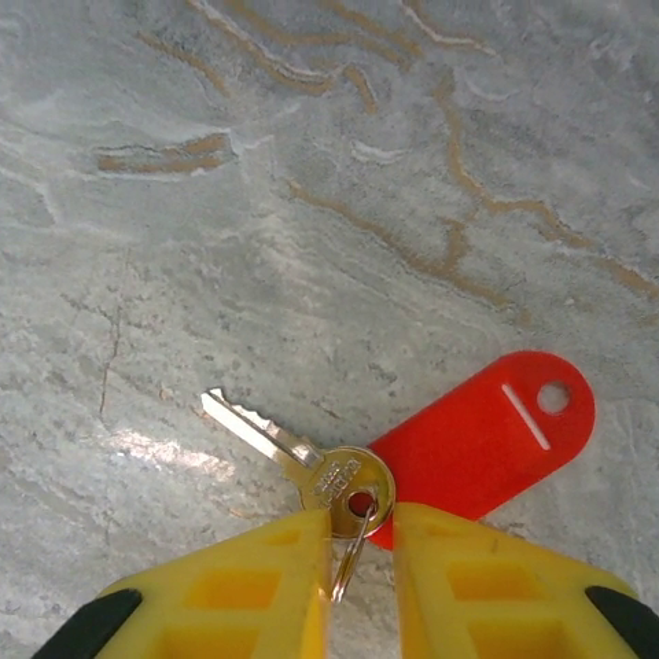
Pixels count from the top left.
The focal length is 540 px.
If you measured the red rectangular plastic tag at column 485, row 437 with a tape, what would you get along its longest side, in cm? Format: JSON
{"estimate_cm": 4.0}
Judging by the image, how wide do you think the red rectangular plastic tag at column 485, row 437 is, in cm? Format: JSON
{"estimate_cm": 2.3}
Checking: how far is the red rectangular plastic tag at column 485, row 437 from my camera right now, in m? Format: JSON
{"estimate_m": 0.097}
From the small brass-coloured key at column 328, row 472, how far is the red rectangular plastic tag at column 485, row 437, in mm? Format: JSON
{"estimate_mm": 29}
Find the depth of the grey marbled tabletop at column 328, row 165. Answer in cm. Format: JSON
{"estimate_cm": 9.2}
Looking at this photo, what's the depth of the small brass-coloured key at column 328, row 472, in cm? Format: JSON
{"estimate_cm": 9.8}
